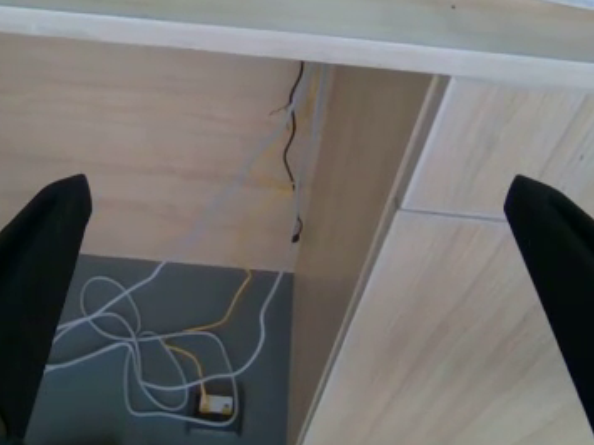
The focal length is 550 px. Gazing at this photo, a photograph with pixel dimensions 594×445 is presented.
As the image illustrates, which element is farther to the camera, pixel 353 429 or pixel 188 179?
pixel 188 179

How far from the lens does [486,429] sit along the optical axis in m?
0.82

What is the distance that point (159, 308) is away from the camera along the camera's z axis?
126.7 centimetres

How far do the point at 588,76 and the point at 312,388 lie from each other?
0.58 meters

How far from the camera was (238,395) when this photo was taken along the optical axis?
117.1 centimetres

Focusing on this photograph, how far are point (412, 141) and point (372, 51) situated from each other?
0.11 meters

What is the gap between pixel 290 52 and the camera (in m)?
0.34

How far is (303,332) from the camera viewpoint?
3.287 feet

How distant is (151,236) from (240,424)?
45.3cm

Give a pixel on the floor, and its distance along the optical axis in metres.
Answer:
(181,363), 1.199 metres

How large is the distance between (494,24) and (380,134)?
6.82 inches

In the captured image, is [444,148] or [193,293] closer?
[444,148]

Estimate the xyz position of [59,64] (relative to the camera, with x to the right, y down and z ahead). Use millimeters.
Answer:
(-399, -266, 926)

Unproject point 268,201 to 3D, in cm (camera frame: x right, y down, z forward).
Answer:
(-5.7, -4.1, 114.2)

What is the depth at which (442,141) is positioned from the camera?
15.93 inches

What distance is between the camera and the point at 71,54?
91.2 cm

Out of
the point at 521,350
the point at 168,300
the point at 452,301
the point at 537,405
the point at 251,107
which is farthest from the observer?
the point at 168,300

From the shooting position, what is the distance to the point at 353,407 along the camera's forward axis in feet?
2.56
